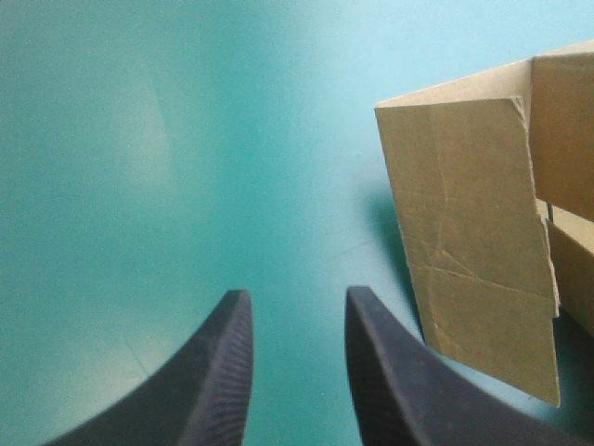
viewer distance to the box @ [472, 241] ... 25.2 cm
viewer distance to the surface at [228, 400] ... 8.8 cm
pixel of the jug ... No jug in view
